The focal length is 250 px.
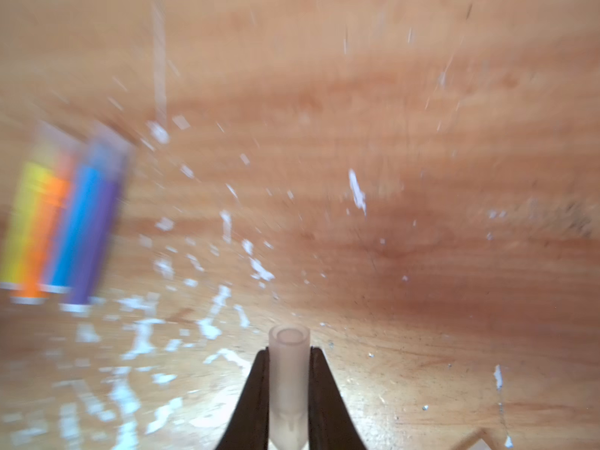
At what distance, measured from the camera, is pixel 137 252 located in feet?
0.659

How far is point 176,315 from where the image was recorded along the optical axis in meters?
0.190

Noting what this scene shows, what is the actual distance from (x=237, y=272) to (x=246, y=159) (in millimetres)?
84

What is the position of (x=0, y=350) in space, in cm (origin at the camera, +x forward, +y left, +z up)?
(20.2, 25.1, -9.9)

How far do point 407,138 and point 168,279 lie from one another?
210 mm

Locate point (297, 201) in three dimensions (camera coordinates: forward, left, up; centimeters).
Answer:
(19.3, 0.3, 1.7)

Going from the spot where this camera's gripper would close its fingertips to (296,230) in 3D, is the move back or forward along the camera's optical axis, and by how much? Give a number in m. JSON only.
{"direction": "forward", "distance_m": 0.094}

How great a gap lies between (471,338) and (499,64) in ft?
0.610

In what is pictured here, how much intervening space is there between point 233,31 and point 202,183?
135 millimetres

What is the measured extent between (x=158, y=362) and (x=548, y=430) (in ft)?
0.830

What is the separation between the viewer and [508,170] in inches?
7.09

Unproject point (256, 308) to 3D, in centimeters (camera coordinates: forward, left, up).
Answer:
(18.5, 3.2, -5.7)

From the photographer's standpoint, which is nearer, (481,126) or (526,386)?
(526,386)

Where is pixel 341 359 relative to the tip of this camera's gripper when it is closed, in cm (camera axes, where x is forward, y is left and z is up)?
(7.8, -3.3, -3.7)

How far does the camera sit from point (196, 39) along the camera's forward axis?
22.5cm

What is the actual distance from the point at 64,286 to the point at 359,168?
0.817 feet

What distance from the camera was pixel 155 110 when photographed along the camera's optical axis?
0.219 metres

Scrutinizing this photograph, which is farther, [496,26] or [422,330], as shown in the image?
[496,26]

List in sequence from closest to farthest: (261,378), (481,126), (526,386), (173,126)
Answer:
(261,378) < (526,386) < (481,126) < (173,126)

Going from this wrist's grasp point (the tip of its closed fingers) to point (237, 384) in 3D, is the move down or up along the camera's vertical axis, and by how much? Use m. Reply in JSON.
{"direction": "down", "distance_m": 0.057}

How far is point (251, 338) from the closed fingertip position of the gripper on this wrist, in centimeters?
9.6

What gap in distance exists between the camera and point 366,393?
169mm

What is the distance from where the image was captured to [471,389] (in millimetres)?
164

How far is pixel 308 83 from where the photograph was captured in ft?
0.676

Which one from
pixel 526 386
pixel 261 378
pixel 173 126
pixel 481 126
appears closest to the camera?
pixel 261 378

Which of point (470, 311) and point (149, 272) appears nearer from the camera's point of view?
point (470, 311)

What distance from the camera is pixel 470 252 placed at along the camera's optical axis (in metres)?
0.175
